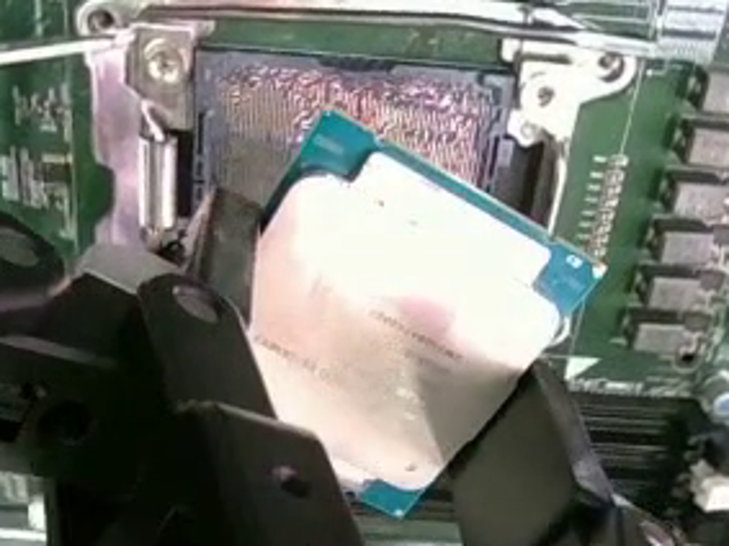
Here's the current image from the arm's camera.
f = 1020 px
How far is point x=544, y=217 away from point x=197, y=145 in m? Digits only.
0.069
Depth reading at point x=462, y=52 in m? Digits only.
0.196
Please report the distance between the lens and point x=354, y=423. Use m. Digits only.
0.156
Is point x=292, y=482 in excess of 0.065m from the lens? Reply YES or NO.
YES
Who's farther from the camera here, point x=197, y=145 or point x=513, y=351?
point x=197, y=145
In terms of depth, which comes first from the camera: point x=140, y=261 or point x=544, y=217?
point x=140, y=261
